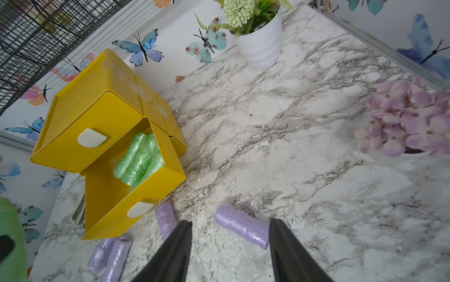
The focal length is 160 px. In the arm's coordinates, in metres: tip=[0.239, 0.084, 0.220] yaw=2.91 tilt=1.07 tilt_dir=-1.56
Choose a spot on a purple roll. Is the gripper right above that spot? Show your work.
Purple roll: pixel (243, 228)
Where the gripper would land: (279, 239)
Offset right in the image ≈ -0.052 m
Offset up in the image ≈ 0.015 m
Image right, in the arm's axes = (cos(yaw), sin(yaw)) = (cos(2.91), sin(2.91)) = (-0.973, 0.230)
Image up, in the arm's axes = (-sin(yaw), cos(yaw)) = (-0.230, -0.973)
Move = offset right · image right + offset up · image up = -0.052 · (-0.973, 0.230) + 0.015 · (-0.230, -0.973) = (0.047, -0.027) m
Target = tip + move = (0.239, 0.084) + (0.047, -0.027) = (0.286, 0.057) m
Distance to move = √(0.047² + (-0.027)²) = 0.054 m
Lined up (within 0.02 m)? 0.054 ≥ 0.02, so no
